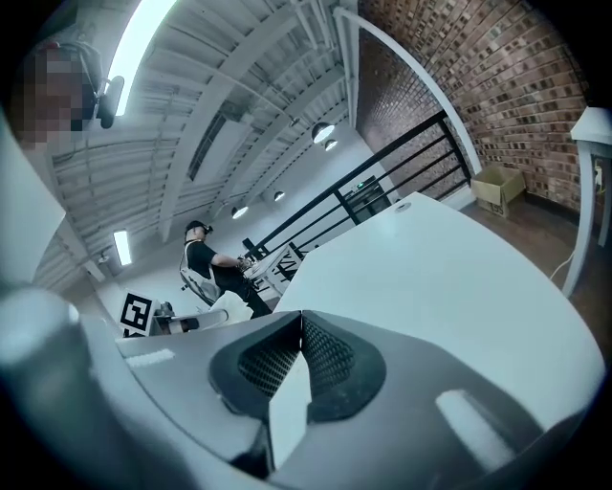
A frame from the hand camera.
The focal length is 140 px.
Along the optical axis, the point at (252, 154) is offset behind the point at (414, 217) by 2.66 m.
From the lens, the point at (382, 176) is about 1.30 m away.
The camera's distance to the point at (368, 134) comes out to 3.66 m.
